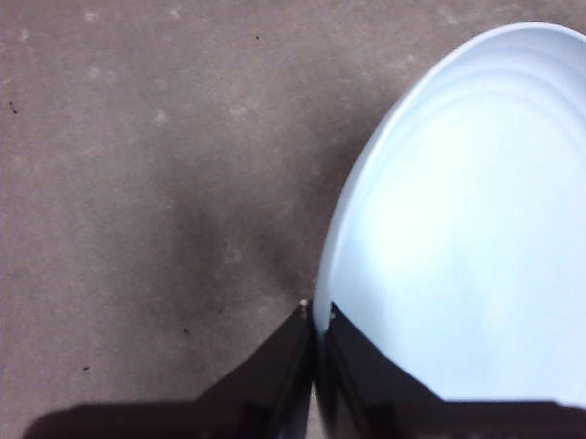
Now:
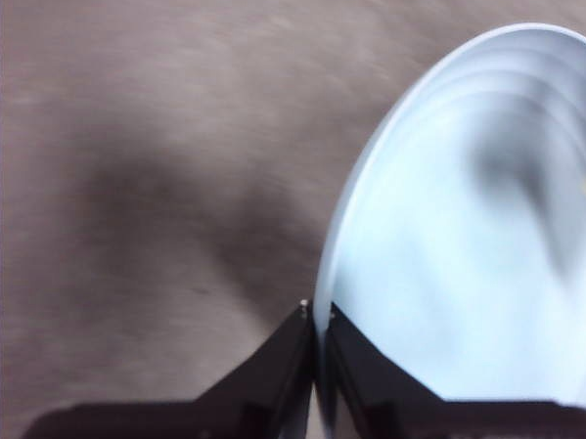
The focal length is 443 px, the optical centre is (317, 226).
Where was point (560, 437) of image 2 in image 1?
on the gripper
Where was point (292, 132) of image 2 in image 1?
hidden
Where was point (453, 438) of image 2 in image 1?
on the gripper
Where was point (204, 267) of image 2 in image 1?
hidden
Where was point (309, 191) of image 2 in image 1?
hidden
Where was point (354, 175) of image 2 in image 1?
moved
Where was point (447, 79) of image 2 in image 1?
moved
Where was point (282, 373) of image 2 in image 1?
on the gripper
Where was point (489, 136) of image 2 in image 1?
hidden
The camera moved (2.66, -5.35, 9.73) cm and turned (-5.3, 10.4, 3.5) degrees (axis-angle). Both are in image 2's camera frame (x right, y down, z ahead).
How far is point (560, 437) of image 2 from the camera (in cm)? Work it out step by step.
Same point in image 1: it moves with the camera, so can't triangulate
Estimated depth: about 5.2 cm
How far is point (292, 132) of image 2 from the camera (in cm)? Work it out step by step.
Same point in image 1: hidden, so can't triangulate
Estimated depth: about 32.1 cm
